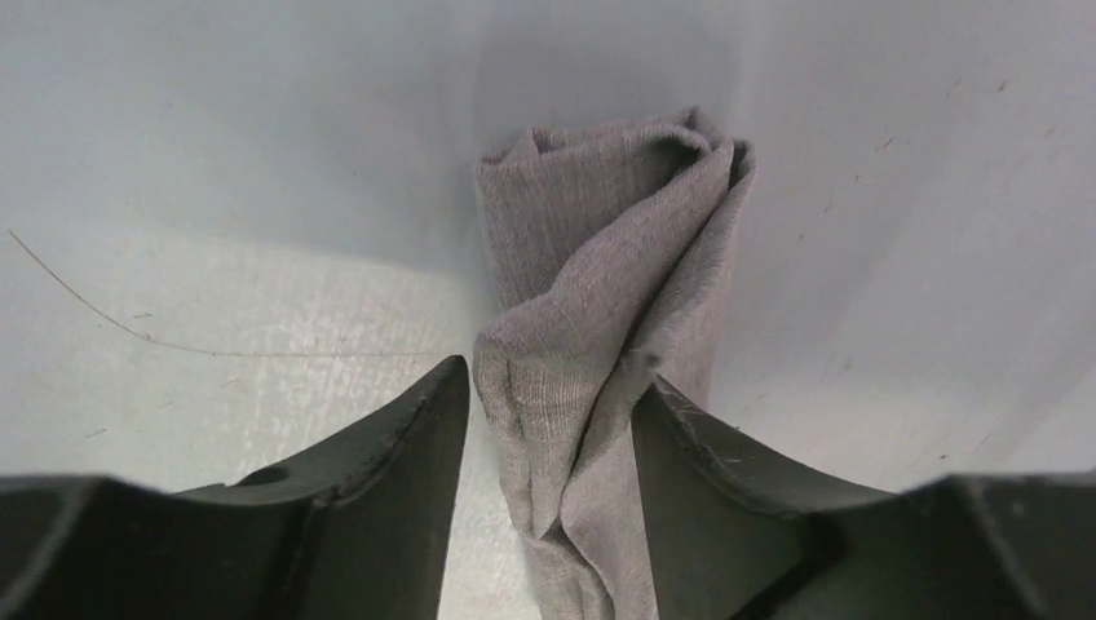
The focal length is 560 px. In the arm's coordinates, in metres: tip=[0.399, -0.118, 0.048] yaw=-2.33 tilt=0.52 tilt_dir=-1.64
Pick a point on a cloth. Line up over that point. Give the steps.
Cloth: pixel (610, 199)
Going straight down, the gripper lands at: (545, 378)
Gap right in the image ≈ 0.022 m
Gap up in the image ≈ 0.043 m
Image right, in the arm's axes = (cos(yaw), sin(yaw)) = (cos(-2.33), sin(-2.33)) = (-0.688, -0.725)
Image up, in the arm's axes = (-sin(yaw), cos(yaw)) = (0.725, -0.688)
Move = gap right × image right + gap up × image up = 0.022 × (-0.688, -0.725) + 0.043 × (0.725, -0.688) = (0.016, -0.046) m
Target = tip + move = (0.399, -0.118) + (0.016, -0.046) = (0.415, -0.164) m
Distance to move = √(0.016² + (-0.046)²) = 0.049 m
Lined up already (within 0.02 m)? 0.049 ≥ 0.02, so no
